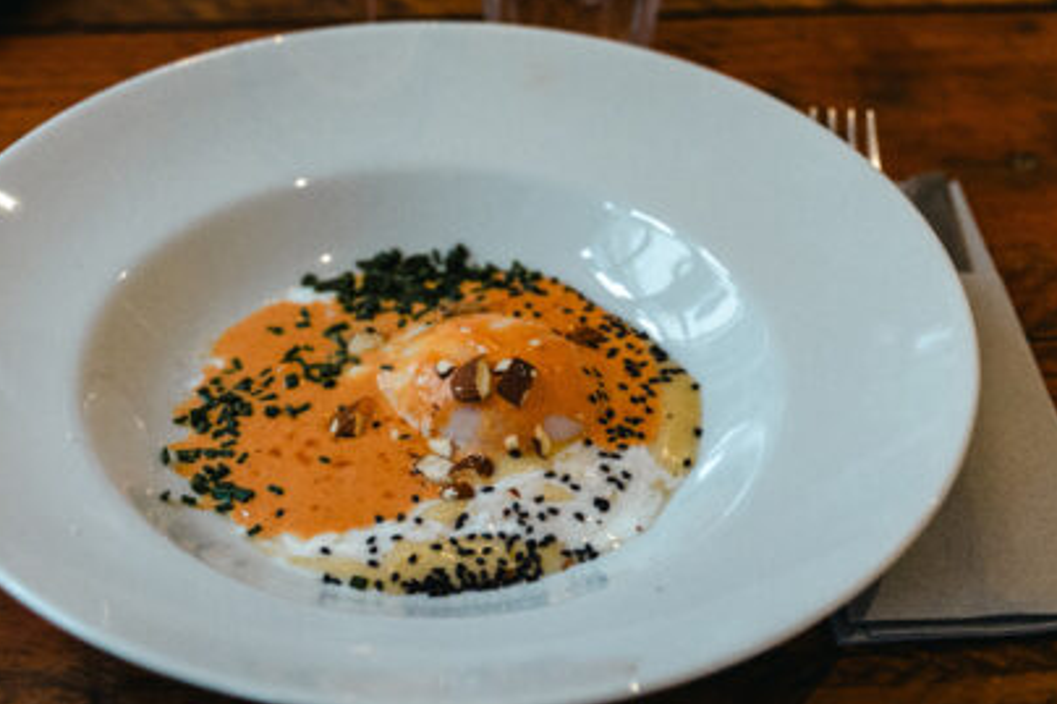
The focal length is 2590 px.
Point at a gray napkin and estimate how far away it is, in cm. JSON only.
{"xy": [1000, 498], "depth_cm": 69.3}
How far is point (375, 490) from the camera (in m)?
0.694
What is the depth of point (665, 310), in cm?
75.3
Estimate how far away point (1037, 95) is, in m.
0.855
